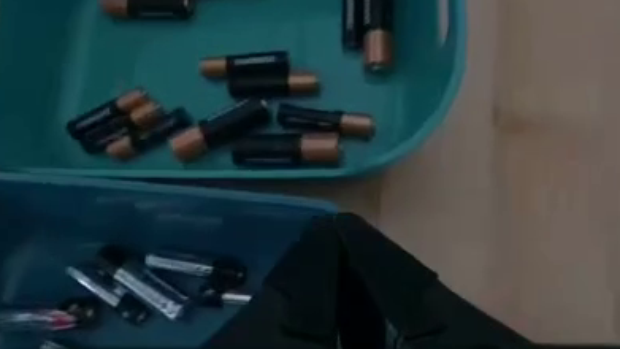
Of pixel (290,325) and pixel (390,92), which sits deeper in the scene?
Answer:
pixel (390,92)
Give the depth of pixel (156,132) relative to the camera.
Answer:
24.9 cm
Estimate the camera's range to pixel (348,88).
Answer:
24.7 cm
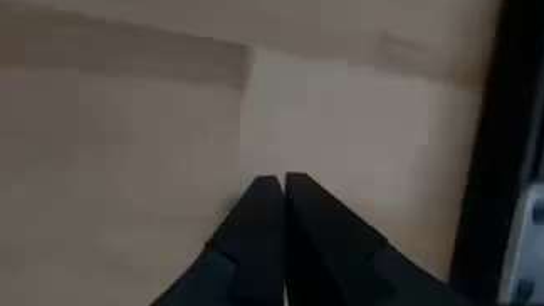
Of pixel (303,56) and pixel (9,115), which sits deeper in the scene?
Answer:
pixel (303,56)
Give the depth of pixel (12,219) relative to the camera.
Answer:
12.3 cm
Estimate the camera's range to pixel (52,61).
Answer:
12.0 cm
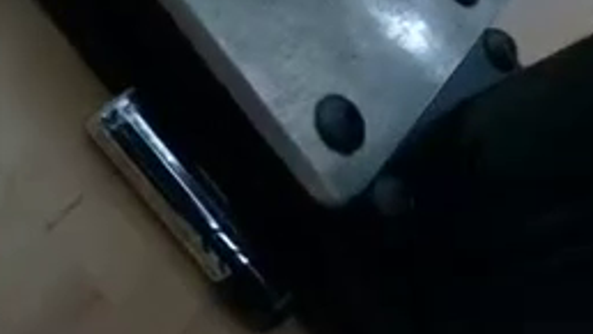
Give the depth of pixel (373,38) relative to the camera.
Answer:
12.4 cm
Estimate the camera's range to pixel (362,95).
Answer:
11.8 cm
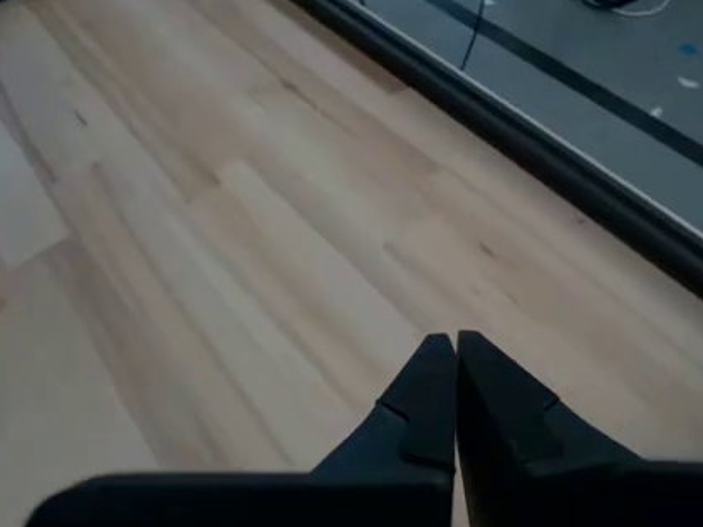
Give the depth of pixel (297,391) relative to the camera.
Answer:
28.8 cm
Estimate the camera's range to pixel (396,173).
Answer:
36.3 cm
